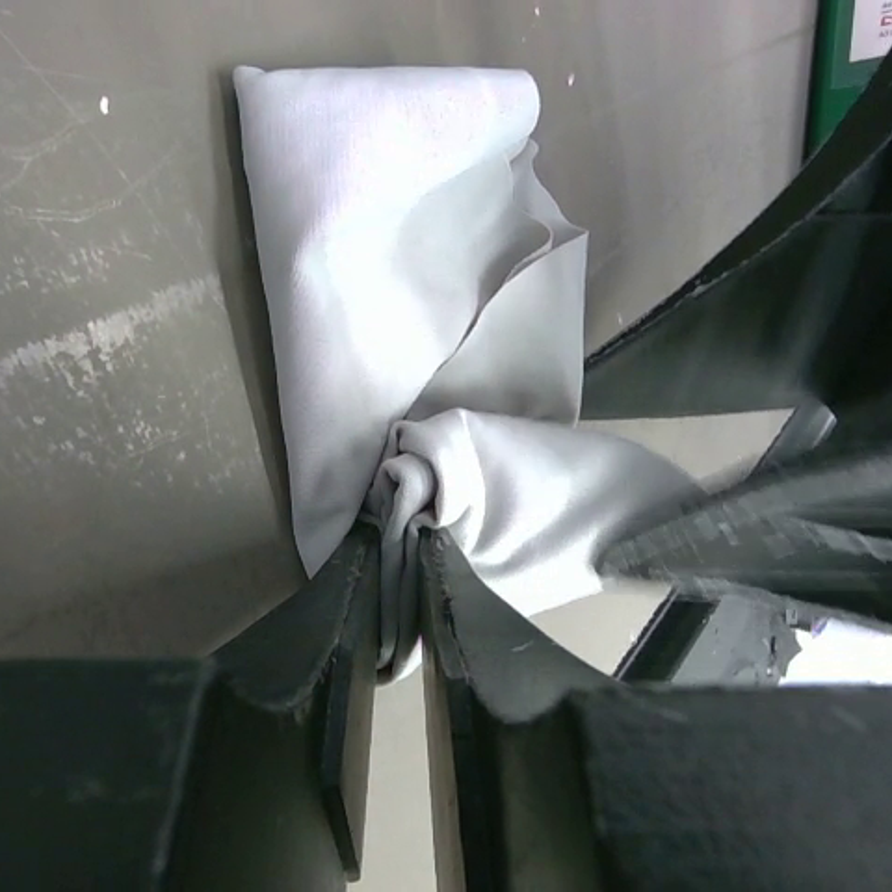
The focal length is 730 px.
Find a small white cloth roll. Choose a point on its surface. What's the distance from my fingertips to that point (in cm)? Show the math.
Where the fingertips would meet: at (395, 540), depth ≈ 14.9 cm
Small white cloth roll: at (424, 264), depth ≈ 14.5 cm
Ahead = object depth - fingertip depth = 14.5 - 14.9 = -0.4 cm
Right of the fingertips ≈ 0.6 cm
Down from the fingertips ≈ -5.6 cm
Straight-line distance = sqrt(ahead^2 + right^2 + down^2) = sqrt((-0.4)^2 + 0.6^2 + (-5.6)^2) = 5.6 cm
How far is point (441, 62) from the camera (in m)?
0.15
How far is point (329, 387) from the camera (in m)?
0.13
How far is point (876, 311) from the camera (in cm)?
17.9
